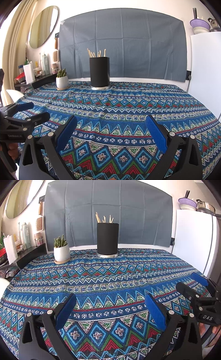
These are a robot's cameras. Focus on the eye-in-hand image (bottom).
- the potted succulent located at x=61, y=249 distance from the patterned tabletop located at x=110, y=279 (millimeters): 240
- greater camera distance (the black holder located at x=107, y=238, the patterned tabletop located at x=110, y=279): black holder
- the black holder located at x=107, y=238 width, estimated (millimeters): 100
